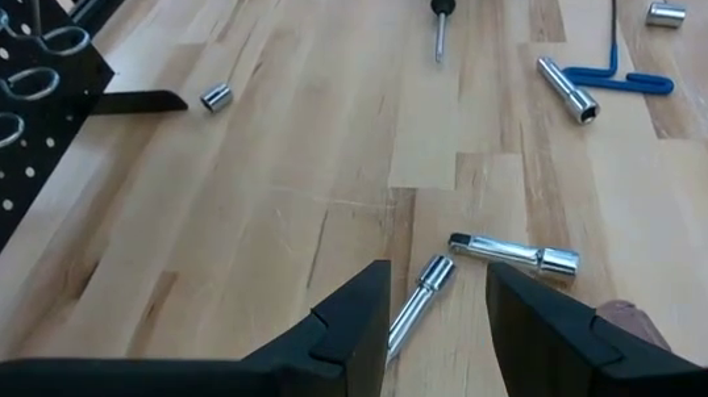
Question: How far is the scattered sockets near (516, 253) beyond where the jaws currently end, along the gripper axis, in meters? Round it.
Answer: 0.12

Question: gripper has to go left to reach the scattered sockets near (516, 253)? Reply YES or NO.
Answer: NO

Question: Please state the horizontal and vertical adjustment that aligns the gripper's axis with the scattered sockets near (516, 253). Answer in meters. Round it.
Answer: 0.05 to the right, then 0.05 down

